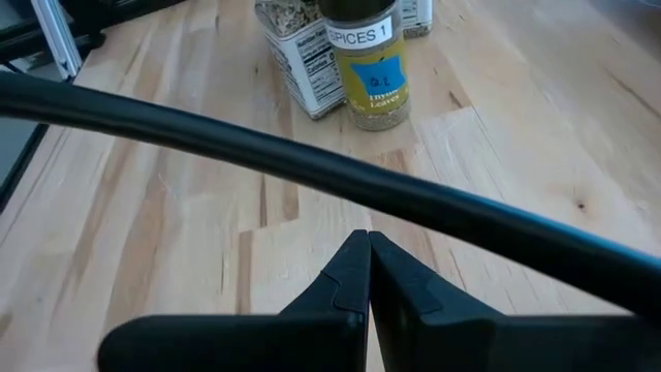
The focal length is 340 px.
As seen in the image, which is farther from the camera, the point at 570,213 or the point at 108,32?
the point at 108,32

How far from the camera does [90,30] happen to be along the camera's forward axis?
1.488ft

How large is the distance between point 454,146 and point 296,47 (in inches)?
4.63

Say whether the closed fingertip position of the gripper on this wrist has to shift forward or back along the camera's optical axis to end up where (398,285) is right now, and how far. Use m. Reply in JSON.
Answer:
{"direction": "back", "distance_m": 0.040}

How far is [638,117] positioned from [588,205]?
7.1cm

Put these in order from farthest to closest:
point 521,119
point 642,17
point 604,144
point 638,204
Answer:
point 642,17
point 521,119
point 604,144
point 638,204

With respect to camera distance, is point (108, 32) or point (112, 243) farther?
point (108, 32)

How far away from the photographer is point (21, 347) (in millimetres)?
208

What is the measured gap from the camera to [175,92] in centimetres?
33.0

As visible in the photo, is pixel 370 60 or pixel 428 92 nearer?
pixel 370 60

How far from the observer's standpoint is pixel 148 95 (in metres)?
0.340

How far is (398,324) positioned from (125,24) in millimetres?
555

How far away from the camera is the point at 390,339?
0.251 feet

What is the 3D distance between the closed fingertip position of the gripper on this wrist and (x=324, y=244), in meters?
0.091

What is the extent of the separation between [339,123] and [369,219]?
8.6 centimetres

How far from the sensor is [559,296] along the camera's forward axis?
15.4 cm

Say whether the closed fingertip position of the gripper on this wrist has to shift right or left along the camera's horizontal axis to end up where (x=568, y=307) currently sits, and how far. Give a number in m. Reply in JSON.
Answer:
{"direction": "right", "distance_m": 0.095}

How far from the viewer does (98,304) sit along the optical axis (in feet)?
0.696

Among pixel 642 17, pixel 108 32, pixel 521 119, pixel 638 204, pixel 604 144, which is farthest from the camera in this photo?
pixel 108 32

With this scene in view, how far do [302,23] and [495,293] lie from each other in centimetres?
18.1

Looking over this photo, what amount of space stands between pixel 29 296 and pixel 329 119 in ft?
0.803

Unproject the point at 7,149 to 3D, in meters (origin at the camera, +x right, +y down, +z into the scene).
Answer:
(-0.340, -0.041, 0.344)

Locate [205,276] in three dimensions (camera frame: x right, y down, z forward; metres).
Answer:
(-0.080, 0.054, 0.205)

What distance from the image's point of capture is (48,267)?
0.240 m

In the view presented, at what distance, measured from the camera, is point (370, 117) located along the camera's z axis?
0.733ft

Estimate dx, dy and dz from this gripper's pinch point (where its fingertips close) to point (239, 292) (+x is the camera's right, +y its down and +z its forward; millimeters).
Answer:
(-67, 42, 84)

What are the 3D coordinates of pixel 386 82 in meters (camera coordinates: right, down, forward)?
(0.031, -0.065, 0.202)
